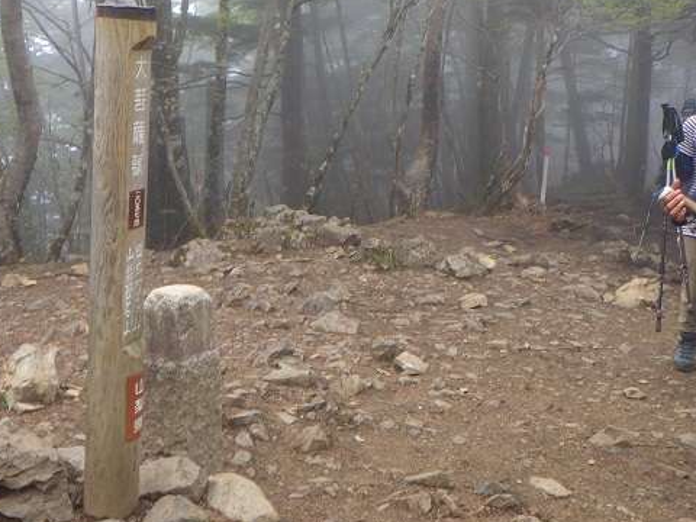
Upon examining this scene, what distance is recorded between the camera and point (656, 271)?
1084 centimetres

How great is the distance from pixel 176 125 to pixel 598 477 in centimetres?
848

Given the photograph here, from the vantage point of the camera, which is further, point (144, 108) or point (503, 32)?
point (503, 32)

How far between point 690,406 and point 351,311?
2834mm

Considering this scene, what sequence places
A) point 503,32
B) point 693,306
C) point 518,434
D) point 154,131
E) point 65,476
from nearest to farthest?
point 65,476 < point 518,434 < point 693,306 < point 154,131 < point 503,32

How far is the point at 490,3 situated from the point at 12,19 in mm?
11050

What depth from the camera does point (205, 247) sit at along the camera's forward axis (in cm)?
952

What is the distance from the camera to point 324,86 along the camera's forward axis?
24.5 meters

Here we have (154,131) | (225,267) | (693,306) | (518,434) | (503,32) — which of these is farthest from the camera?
(503,32)

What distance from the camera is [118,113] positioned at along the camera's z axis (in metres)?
3.17

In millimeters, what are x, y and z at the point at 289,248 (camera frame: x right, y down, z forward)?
(-660, -139, 9825)

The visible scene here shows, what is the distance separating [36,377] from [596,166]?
92.4ft

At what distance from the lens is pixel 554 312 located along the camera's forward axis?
26.9 ft

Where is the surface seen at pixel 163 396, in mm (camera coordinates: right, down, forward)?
(-841, 615, 3991)

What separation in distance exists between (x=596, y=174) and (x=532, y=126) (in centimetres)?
1552

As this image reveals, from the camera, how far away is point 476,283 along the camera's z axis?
9.00m

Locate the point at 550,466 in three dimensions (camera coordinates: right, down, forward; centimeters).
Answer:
(105, 106, 465)

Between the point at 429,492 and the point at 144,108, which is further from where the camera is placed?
the point at 429,492

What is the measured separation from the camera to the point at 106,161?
10.5 feet

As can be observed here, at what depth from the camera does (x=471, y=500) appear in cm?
414

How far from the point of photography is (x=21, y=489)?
3596 millimetres

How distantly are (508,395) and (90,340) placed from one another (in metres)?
3.25

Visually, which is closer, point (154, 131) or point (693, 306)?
point (693, 306)
